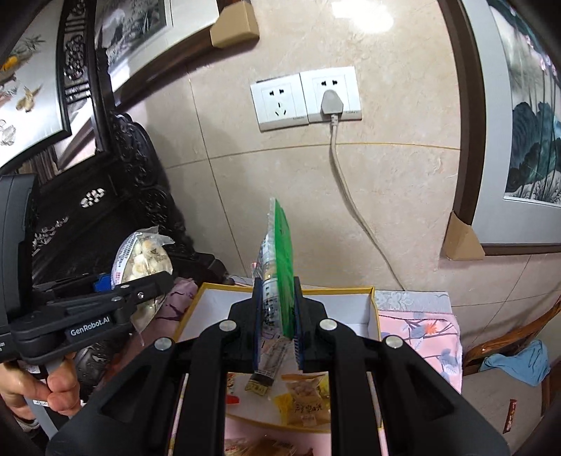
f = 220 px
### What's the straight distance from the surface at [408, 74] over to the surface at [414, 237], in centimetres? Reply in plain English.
The surface at [408, 74] and the surface at [414, 237] sit about 29.2 centimetres from each other.

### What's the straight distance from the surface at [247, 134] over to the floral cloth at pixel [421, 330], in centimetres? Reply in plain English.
The surface at [247, 134] and the floral cloth at pixel [421, 330] sit about 50.8 centimetres from each other.

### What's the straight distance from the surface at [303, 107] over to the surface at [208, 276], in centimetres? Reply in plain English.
The surface at [303, 107] and the surface at [208, 276] sit about 41.3 centimetres from each other.

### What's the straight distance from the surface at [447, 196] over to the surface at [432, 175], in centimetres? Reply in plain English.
The surface at [447, 196] and the surface at [432, 175] sit about 5.2 centimetres from each other.

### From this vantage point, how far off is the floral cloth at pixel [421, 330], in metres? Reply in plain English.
The camera is separated from the floral cloth at pixel [421, 330] by 0.330 metres.

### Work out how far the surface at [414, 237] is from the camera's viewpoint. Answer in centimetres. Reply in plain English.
In this image, the depth of the surface at [414, 237] is roughly 35.6 centimetres.

